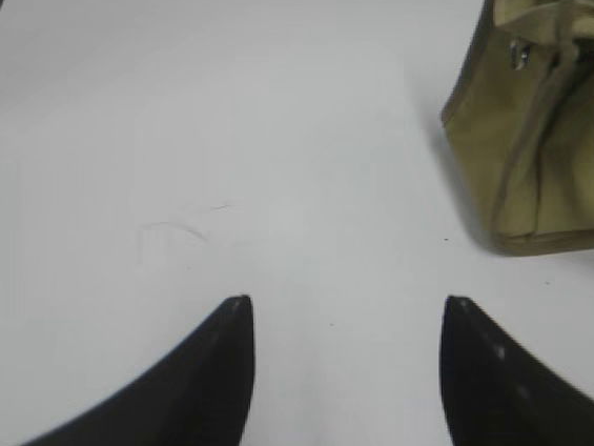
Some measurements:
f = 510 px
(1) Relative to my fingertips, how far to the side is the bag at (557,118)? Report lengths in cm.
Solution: 13.8cm right
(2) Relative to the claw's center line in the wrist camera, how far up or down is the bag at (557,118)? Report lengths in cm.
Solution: 0.4cm up
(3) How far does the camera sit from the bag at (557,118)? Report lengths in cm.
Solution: ~33.7cm
